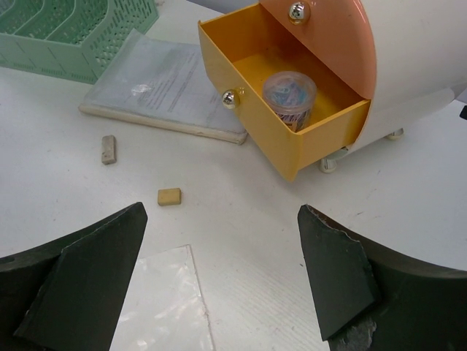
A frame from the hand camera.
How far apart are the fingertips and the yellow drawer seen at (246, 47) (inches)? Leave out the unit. 13.4
